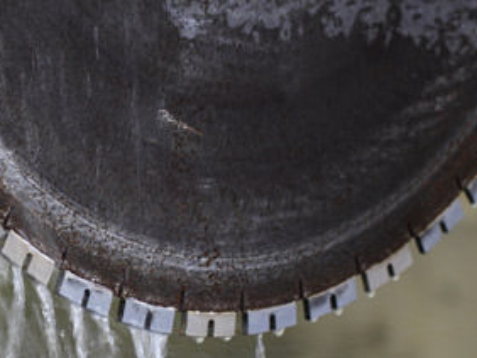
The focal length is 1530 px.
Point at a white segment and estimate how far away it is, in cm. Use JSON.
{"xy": [27, 257], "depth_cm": 99.1}
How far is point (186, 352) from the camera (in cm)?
148.2
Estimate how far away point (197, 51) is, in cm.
106.4
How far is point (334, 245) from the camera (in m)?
1.096
